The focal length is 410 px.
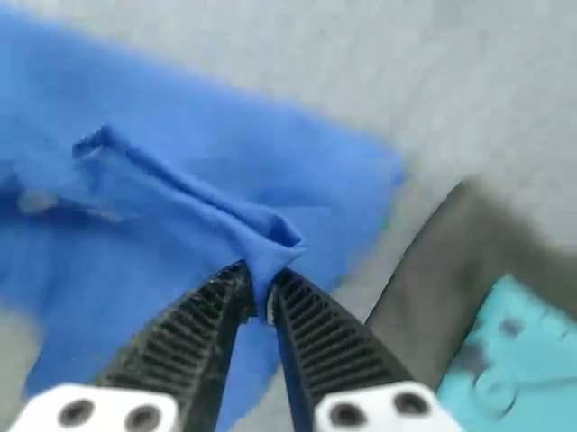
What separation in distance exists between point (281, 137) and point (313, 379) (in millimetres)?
172

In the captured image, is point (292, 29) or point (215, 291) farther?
point (292, 29)

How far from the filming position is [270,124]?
0.788 feet

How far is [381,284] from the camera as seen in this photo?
25.7 cm

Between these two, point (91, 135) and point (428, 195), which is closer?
point (91, 135)

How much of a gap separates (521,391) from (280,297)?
175mm

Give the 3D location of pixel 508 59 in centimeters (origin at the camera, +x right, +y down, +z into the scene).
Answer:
(14.2, -9.6, 26.0)

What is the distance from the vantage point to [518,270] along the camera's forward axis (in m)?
0.246

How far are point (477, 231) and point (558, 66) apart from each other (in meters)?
0.124

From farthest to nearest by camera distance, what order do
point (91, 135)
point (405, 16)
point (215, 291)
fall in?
point (405, 16) → point (91, 135) → point (215, 291)

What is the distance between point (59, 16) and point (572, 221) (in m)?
0.340

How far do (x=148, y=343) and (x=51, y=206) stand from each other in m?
0.165

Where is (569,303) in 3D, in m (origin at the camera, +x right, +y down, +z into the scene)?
(0.170, 0.055, 0.244)

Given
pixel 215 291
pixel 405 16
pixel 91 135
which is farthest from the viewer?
pixel 405 16

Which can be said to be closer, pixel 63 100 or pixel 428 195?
pixel 63 100

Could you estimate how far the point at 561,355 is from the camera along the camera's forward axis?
8.51 inches

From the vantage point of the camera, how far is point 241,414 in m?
0.253

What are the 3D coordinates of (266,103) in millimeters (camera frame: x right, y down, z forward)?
(-10, -64, 244)

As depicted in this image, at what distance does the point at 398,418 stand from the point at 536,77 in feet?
0.875

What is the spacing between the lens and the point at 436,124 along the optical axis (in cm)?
25.7

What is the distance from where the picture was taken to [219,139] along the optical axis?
23.6 centimetres

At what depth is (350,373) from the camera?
87 millimetres

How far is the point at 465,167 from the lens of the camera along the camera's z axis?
26.0cm
